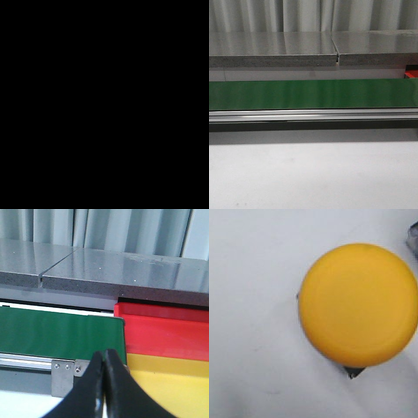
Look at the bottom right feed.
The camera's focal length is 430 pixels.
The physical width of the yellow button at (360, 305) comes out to 1.5 in.
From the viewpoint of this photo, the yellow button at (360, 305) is 5.1 in away.
